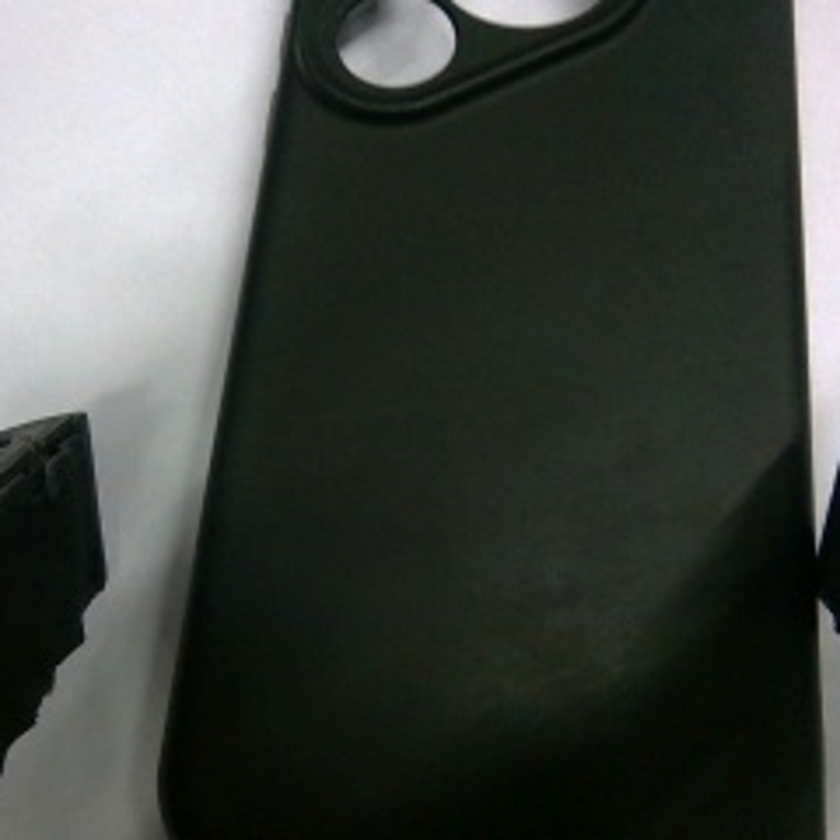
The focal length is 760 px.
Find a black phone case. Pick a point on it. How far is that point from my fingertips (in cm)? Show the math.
Where the fingertips would meet: pixel (453, 471), depth: about 11.4 cm
Black phone case: pixel (498, 656), depth: about 9.0 cm
Forward = object depth - fingertip depth = 9.0 - 11.4 = -2.4 cm
Right of the fingertips: about 0.4 cm
Down from the fingertips: about 2.0 cm
Straight-line distance = sqrt(forward^2 + right^2 + down^2) = sqrt((-2.4)^2 + 0.4^2 + 2.0^2) = 3.1 cm
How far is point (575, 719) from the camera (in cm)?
8.8
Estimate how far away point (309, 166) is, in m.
0.109
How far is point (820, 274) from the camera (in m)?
0.112
